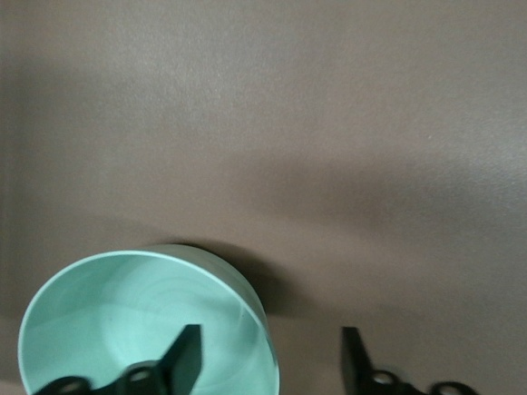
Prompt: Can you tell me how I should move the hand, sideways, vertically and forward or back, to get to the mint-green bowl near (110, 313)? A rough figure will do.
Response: left by 9 centimetres, up by 1 centimetre and forward by 3 centimetres

